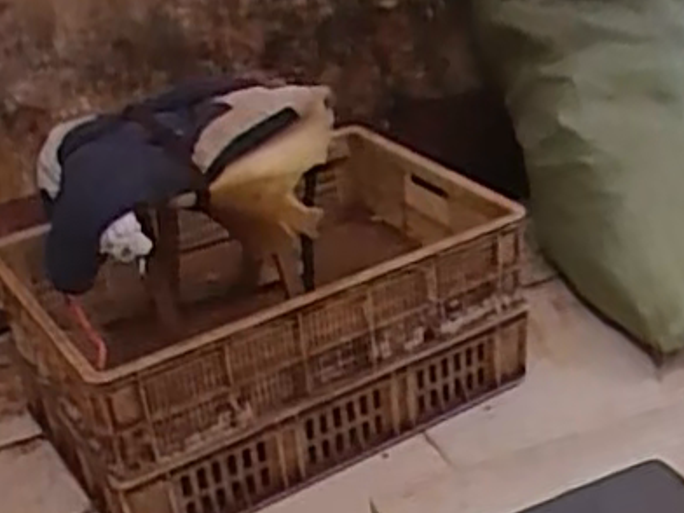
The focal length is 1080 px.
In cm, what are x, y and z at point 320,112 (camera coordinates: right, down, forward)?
(-2.6, -17.3, 130.9)

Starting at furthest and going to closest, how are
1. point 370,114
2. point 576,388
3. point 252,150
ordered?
point 370,114, point 576,388, point 252,150

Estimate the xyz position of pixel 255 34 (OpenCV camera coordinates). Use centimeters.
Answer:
(-15.7, -40.4, 199.1)

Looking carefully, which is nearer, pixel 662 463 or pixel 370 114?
pixel 662 463

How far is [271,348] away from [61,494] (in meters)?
0.399

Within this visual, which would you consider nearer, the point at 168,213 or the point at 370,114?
the point at 168,213

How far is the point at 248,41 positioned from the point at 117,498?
1.035m

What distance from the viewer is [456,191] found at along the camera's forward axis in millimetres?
1547

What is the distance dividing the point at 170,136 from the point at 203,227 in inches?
5.98

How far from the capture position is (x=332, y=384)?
1.366m

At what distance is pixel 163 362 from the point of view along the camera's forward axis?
121.5 cm

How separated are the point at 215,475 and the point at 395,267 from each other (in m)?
0.343

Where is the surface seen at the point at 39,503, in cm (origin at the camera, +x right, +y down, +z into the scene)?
(-41.0, 33.5, 145.2)

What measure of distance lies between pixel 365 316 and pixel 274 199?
0.191 metres

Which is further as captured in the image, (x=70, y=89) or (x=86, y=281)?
(x=70, y=89)

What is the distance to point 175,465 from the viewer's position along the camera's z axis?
128.2 centimetres

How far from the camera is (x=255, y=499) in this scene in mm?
1369

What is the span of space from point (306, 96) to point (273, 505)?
514 millimetres

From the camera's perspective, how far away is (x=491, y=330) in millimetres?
1493

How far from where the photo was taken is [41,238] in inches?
61.05

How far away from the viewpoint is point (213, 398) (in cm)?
126.6

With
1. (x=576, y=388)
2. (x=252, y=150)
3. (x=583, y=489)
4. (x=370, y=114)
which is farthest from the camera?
(x=370, y=114)

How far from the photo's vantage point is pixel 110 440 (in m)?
1.255
